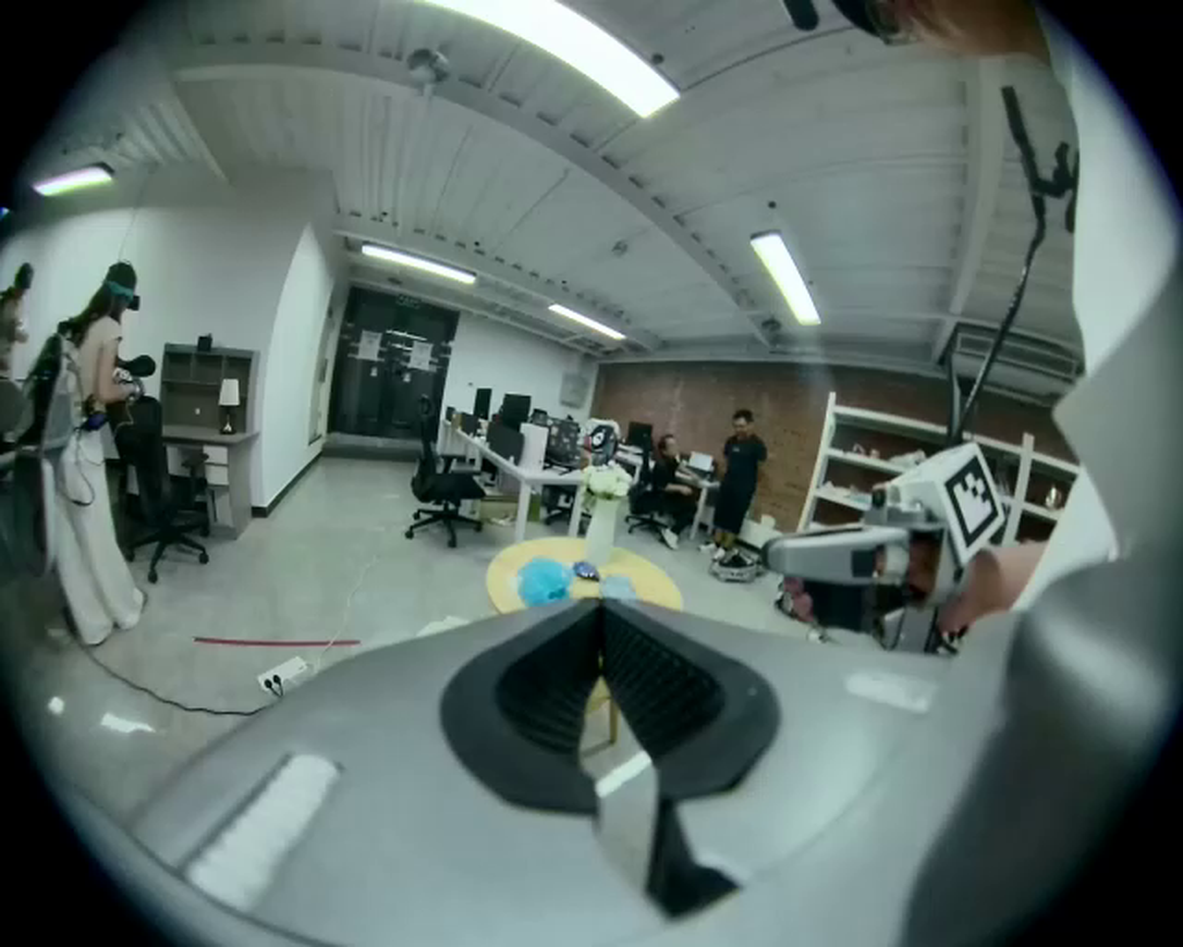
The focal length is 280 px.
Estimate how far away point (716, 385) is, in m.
4.01
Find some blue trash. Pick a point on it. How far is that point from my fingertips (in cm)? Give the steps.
Where the fingertips would meet: at (613, 587), depth ≈ 11.0 cm
Blue trash: at (544, 579), depth ≈ 66.1 cm
Forward = object depth - fingertip depth = 66.1 - 11.0 = 55.1 cm
Right of the fingertips ≈ -13.3 cm
Down from the fingertips ≈ 24.8 cm
Total distance = √(forward² + right² + down²) = √(55.1² + (-13.3)² + 24.8²) = 61.9 cm
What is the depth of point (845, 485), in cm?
251.2
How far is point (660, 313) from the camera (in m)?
3.62
